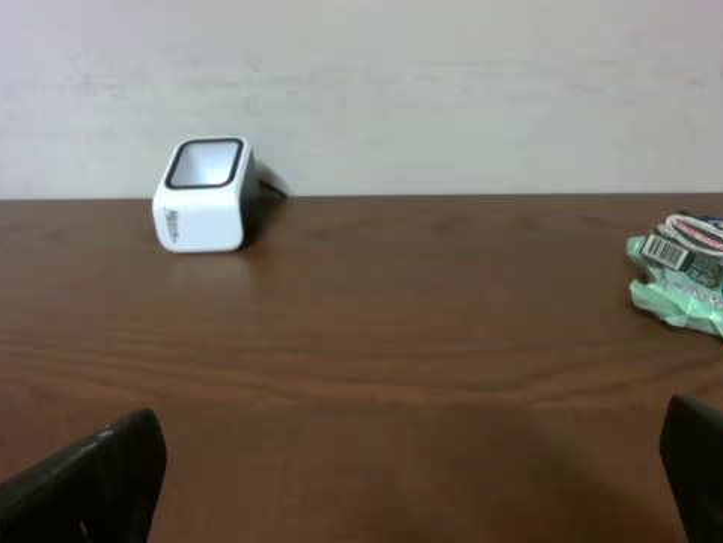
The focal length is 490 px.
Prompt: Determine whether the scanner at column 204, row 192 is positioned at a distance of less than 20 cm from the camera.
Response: No

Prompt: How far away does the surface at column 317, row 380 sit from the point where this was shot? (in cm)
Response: 35.1

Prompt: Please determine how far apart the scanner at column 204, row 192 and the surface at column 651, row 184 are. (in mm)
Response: 525

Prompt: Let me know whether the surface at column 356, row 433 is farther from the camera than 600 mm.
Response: No

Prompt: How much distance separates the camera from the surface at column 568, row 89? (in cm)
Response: 53.4

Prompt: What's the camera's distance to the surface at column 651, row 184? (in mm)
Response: 581

